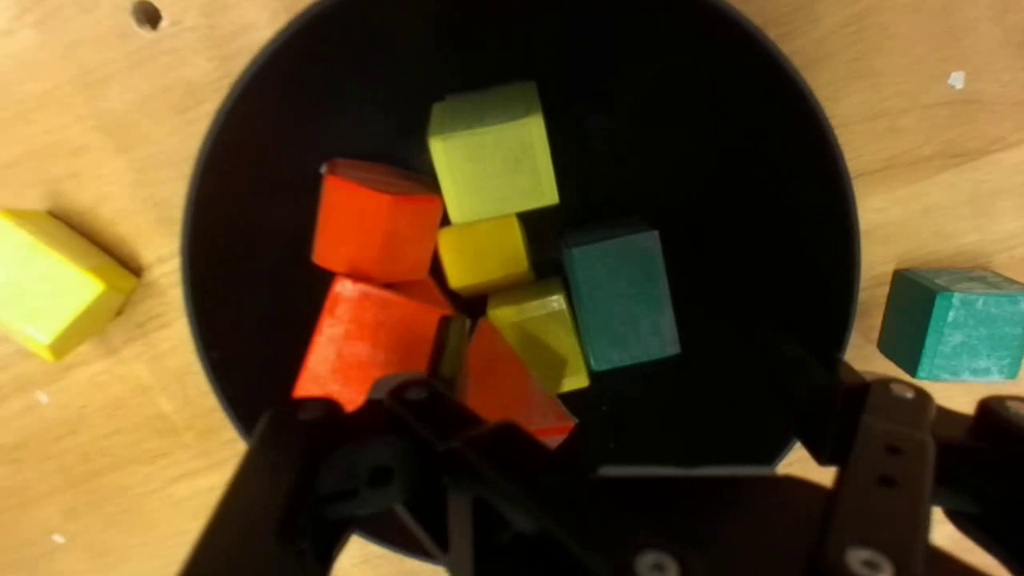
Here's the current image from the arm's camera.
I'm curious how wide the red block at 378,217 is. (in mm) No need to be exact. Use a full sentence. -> Measured across, the red block at 378,217 comes to 35 millimeters.
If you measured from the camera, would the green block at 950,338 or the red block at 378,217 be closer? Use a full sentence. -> Comparing the green block at 950,338 with the red block at 378,217, the nearer to the camera is the red block.
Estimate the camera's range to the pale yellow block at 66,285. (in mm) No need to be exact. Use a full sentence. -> The pale yellow block at 66,285 lies at roughly 190 millimeters from the camera.
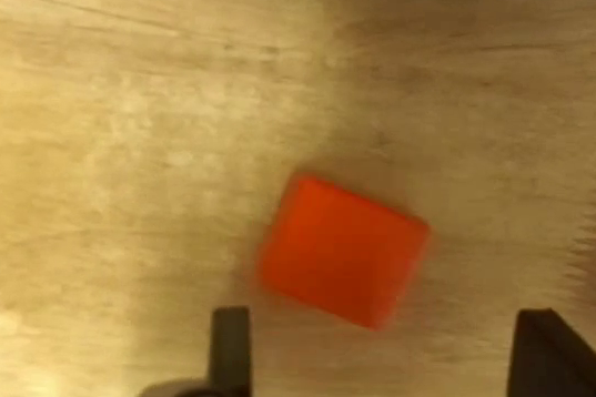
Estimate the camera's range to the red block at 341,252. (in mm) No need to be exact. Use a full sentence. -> The red block at 341,252 lies at roughly 195 millimeters from the camera.
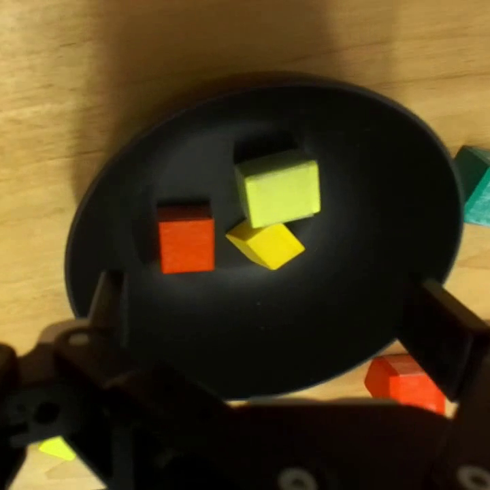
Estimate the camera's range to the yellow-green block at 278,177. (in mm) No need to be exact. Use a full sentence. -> The yellow-green block at 278,177 lies at roughly 227 millimeters from the camera.
